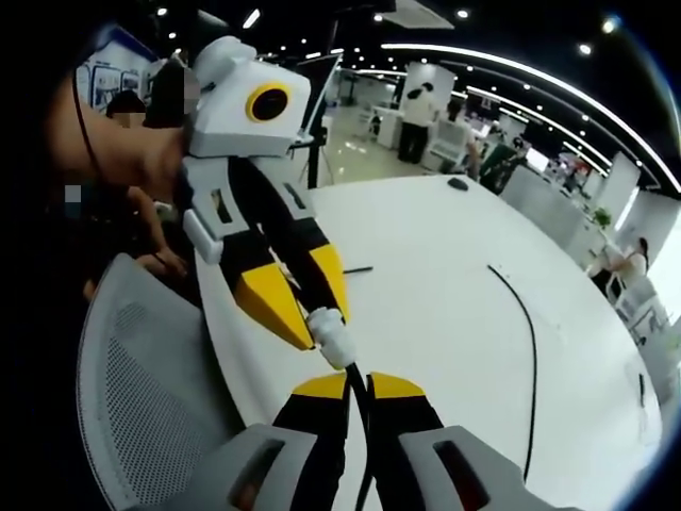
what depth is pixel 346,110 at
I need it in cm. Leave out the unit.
463.6
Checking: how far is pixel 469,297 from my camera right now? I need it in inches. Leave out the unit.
15.5
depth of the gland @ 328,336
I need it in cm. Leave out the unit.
10.5
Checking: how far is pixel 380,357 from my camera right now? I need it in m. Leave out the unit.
0.290
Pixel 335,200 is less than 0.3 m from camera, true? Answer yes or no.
No
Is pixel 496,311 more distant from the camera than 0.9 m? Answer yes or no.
No
